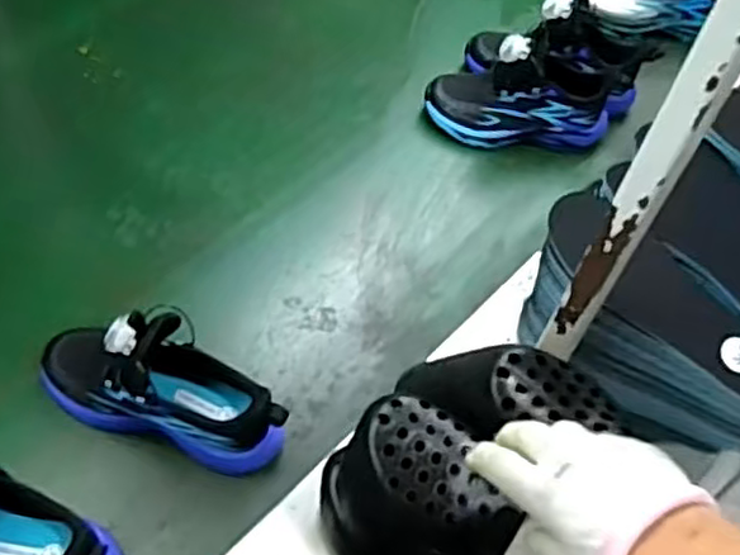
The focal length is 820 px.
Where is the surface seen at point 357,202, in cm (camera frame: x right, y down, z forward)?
(-1.3, -8.1, 87.7)

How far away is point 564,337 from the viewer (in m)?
0.634

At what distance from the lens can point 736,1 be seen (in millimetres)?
369

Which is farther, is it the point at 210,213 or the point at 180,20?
the point at 180,20

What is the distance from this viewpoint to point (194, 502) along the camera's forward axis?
0.698 meters

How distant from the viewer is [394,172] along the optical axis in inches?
35.75

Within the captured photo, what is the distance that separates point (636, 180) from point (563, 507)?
0.191 meters

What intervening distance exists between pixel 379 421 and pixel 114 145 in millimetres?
505

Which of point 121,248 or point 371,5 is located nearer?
point 121,248

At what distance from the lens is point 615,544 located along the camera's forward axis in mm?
401

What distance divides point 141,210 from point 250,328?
181 millimetres

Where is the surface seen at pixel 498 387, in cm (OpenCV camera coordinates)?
(8.3, 7.1, 53.4)

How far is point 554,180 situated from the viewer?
916 mm

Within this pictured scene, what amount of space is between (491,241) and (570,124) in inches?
6.63

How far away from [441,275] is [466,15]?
0.417 metres

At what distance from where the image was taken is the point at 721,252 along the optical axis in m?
0.770

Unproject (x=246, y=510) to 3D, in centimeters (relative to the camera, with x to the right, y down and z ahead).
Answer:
(-10.4, 19.5, 69.5)

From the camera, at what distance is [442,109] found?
0.931m

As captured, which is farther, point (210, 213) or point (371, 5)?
point (371, 5)

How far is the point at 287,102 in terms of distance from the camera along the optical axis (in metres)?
0.952

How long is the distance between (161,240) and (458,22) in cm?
49.3

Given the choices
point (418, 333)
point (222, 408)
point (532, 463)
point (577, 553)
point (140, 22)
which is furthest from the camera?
point (140, 22)

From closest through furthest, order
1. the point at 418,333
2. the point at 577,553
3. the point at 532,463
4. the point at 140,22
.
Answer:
1. the point at 577,553
2. the point at 532,463
3. the point at 418,333
4. the point at 140,22
